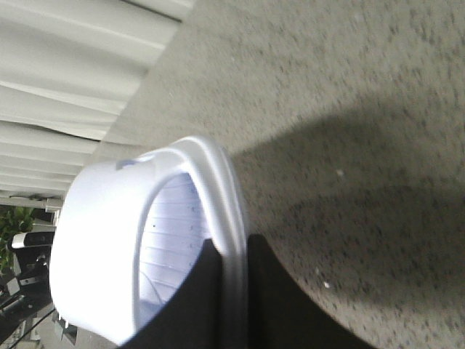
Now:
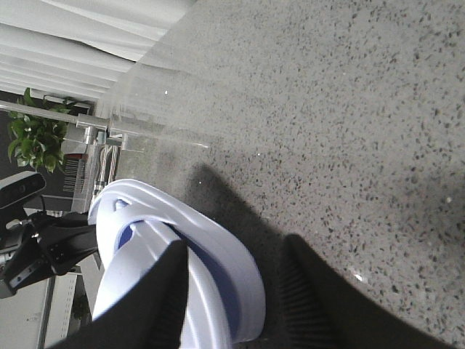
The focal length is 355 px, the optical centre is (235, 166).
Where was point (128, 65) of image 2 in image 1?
[93, 145]
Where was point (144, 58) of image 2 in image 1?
[108, 135]
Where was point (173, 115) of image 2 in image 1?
hidden
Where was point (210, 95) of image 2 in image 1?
[163, 128]
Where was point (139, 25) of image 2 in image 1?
[102, 100]
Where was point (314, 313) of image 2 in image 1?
on the gripper
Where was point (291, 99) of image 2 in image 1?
[214, 100]
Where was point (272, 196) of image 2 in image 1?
hidden
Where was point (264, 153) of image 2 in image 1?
hidden
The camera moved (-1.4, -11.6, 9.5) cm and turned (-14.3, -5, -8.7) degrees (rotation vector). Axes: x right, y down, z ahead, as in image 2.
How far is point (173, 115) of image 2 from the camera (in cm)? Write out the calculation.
Match in image 1: hidden, so can't triangulate
Depth ~ 52.6 cm
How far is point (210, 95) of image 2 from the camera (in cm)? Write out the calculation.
Match in image 1: (163, 128)
Lens distortion: small
Corrected for the turn = (163, 128) rotated by (14.3, 5, 8.7) degrees = (205, 26)
Shift in y = 26 - 95 = -69 px
Pixels from centre = 26 - 166 = -140 px
Depth = (focal length * move down - pixels from centre * move ahead) / shift = (355 * (-11.6) - (-140) * 9.5) / (-69) = (-4118 - (-1330)) / (-69) = -2788 / (-69) = 40.4 cm
